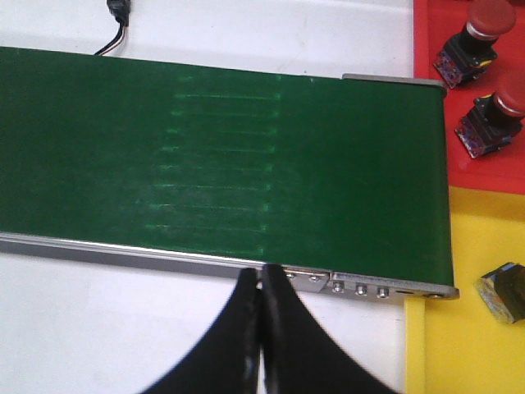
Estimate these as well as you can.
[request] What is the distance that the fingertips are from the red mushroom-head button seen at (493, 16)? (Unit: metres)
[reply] The fingertips are 0.318 m from the red mushroom-head button seen at (493, 16).
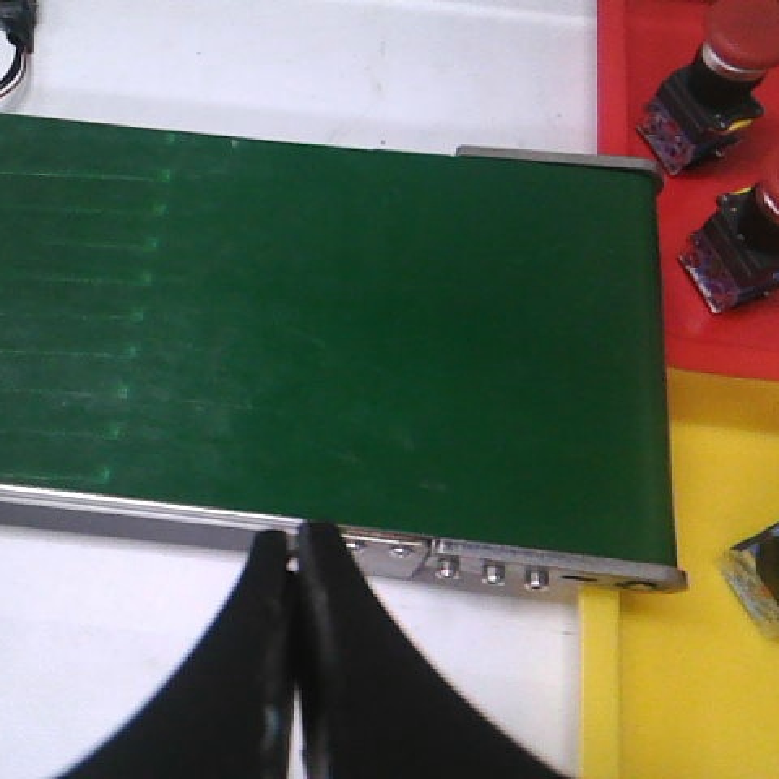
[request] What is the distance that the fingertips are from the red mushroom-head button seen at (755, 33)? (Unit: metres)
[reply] The fingertips are 0.318 m from the red mushroom-head button seen at (755, 33).
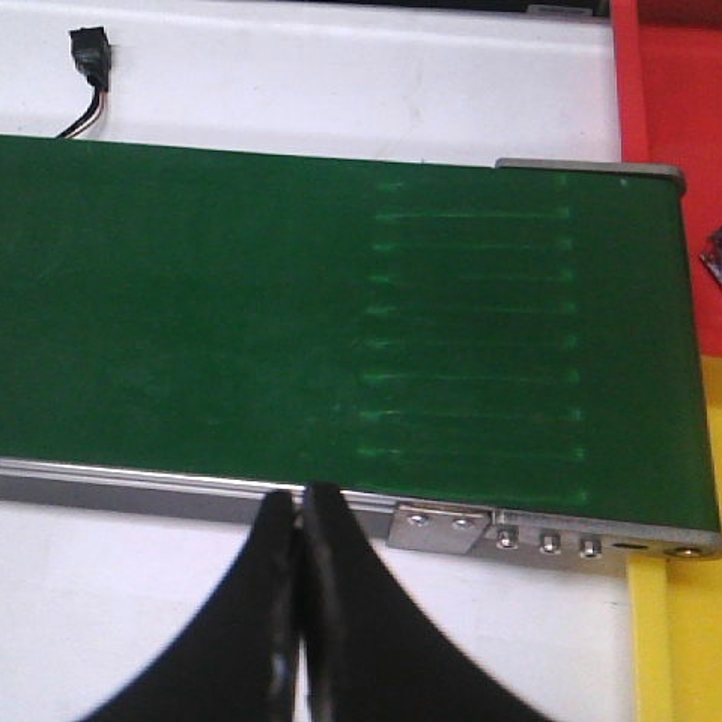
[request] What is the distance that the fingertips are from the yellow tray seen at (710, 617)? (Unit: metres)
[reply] The fingertips are 0.261 m from the yellow tray seen at (710, 617).
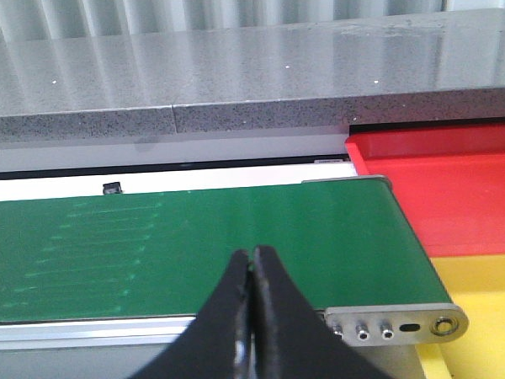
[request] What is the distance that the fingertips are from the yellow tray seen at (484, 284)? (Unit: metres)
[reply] The fingertips are 0.287 m from the yellow tray seen at (484, 284).
